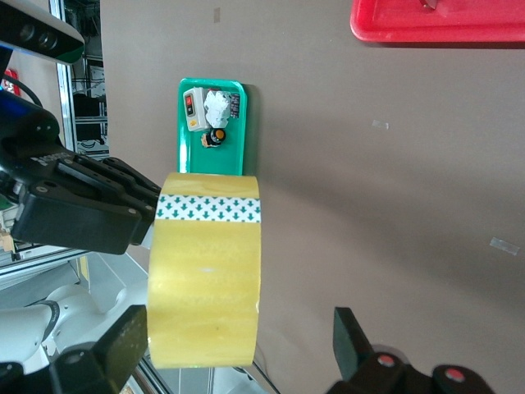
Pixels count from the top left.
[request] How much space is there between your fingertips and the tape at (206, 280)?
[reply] 2.9 cm
